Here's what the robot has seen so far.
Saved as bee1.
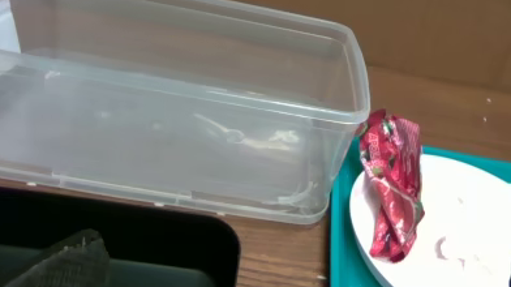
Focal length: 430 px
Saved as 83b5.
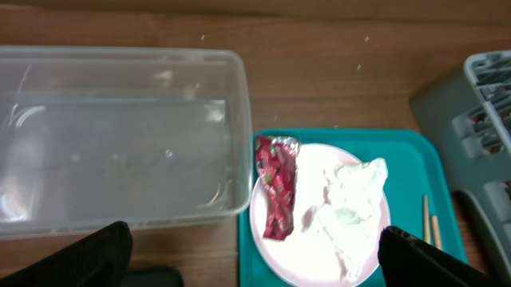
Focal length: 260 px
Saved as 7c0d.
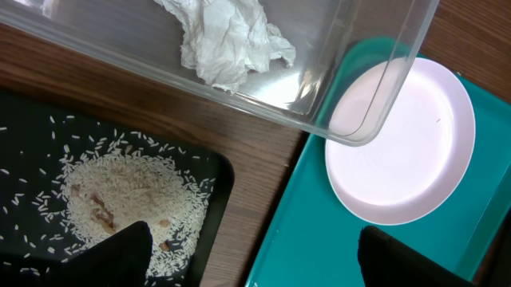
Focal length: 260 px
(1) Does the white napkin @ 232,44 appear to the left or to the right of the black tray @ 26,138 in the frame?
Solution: right
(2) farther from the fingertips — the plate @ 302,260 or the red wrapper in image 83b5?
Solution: plate
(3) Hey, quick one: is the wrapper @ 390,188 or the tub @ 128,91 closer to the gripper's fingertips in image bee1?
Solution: tub
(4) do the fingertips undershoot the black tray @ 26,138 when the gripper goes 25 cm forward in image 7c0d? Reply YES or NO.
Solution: NO
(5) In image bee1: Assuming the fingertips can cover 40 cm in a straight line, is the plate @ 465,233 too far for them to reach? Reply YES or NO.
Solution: NO
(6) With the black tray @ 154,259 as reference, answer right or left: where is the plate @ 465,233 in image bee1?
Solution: right
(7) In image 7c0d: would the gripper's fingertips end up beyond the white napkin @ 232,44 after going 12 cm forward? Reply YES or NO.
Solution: NO
